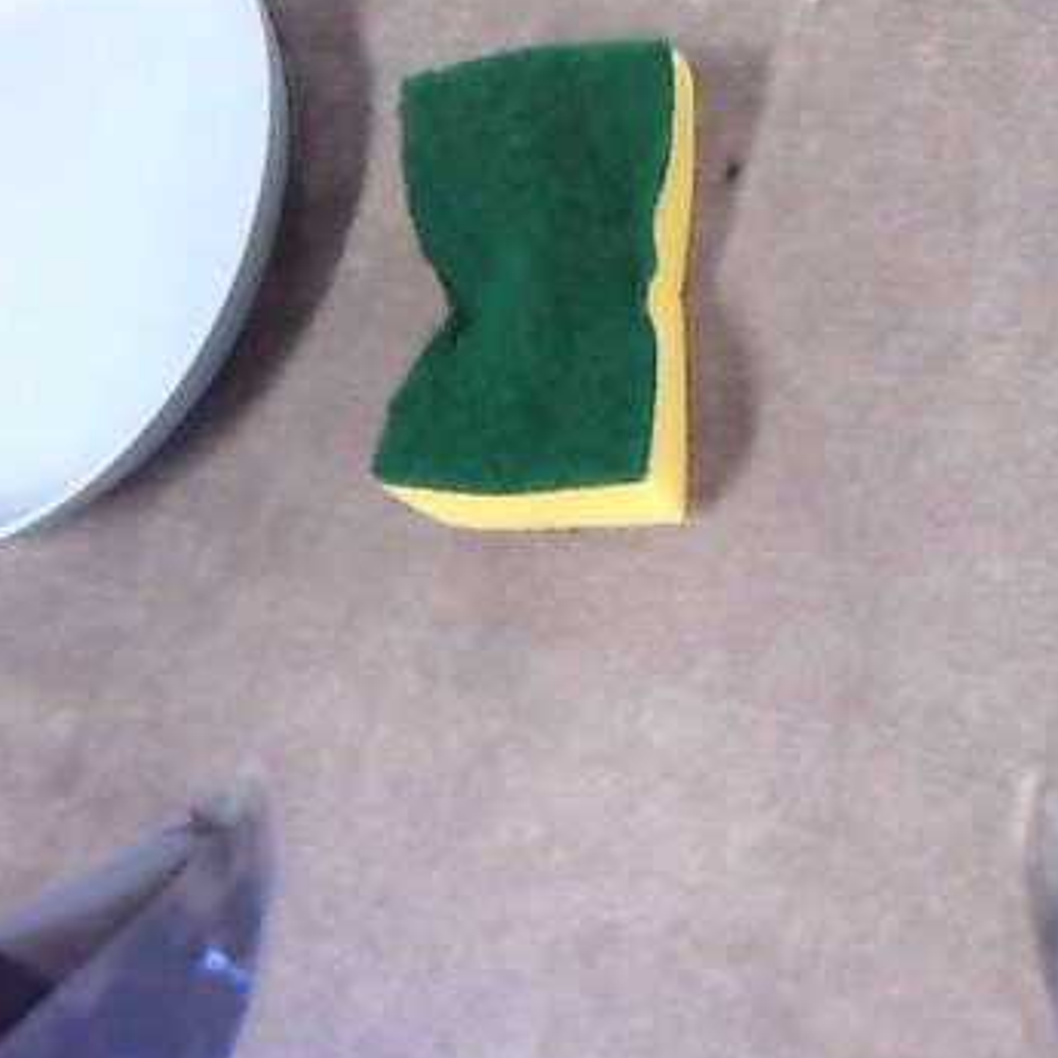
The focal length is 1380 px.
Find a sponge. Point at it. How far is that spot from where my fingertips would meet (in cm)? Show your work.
Where the fingertips would meet: pixel (651, 814), depth ~ 13.4 cm
Sponge: pixel (550, 154), depth ~ 29.5 cm
Ahead = object depth - fingertip depth = 29.5 - 13.4 = 16.1 cm
Right of the fingertips ~ -2.2 cm
Down from the fingertips ~ -11.0 cm
Total distance = sqrt(ahead**2 + right**2 + down**2) = sqrt(16.1**2 + (-2.2)**2 + (-11.0)**2) = 19.6 cm
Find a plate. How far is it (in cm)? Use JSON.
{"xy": [19, 167], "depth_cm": 40.0}
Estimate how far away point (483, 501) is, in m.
0.295
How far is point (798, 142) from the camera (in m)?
0.311
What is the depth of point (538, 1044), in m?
0.298
